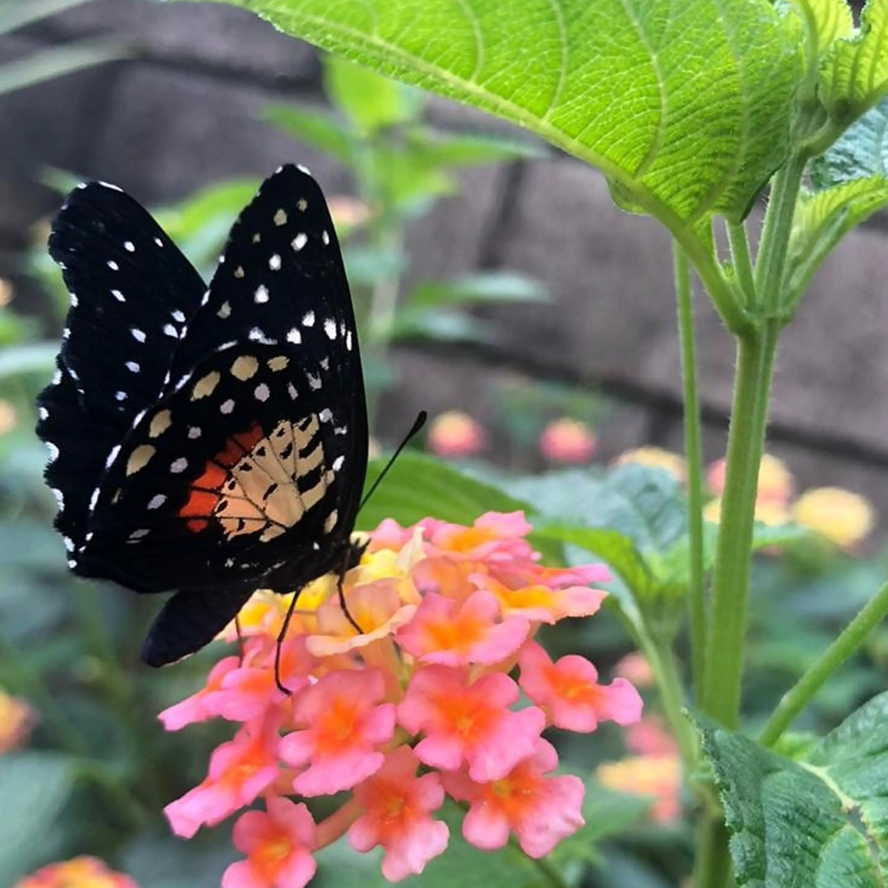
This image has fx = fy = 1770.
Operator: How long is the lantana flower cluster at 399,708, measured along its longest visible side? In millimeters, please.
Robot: roughly 38 millimeters
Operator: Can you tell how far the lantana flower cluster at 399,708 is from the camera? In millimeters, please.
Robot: roughly 133 millimeters
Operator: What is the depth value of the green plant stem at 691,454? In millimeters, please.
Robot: roughly 147 millimeters
